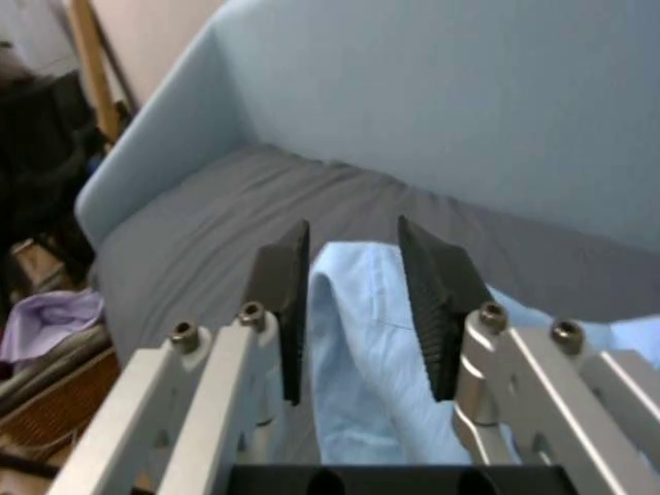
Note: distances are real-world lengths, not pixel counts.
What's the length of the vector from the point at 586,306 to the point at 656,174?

0.151m

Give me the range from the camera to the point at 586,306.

0.431m

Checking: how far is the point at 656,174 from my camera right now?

0.422m

